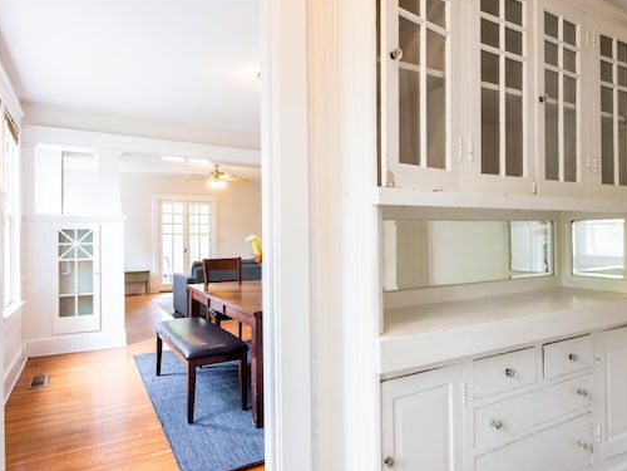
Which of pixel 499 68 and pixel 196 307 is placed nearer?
pixel 499 68

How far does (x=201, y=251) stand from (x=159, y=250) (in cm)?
83

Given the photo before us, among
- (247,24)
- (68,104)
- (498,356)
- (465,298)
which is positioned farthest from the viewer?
(68,104)

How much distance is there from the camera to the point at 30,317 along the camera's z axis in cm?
399

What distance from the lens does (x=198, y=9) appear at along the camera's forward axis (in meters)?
2.39

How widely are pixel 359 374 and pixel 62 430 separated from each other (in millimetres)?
2259

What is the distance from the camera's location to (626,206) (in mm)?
1660

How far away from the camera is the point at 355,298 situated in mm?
1180

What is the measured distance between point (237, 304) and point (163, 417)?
846mm

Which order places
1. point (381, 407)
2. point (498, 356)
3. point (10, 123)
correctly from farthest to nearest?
point (10, 123), point (498, 356), point (381, 407)

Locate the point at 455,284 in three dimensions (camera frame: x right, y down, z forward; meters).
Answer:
(0.65, 0.22, 1.77)

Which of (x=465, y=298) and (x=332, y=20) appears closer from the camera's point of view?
(x=332, y=20)

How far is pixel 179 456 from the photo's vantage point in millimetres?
2149

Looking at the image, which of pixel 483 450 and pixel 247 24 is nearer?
pixel 483 450

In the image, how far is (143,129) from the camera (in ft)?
14.9

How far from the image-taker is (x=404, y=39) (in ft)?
3.92

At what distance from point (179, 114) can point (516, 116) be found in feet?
12.3

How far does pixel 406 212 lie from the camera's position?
160 centimetres

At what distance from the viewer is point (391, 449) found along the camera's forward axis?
1145mm

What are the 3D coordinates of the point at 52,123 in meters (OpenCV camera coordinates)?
(-2.59, -1.11, 4.11)

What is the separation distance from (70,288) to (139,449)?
8.42ft

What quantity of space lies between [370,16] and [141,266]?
26.8ft

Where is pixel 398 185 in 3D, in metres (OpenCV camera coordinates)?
(0.25, -0.15, 1.15)
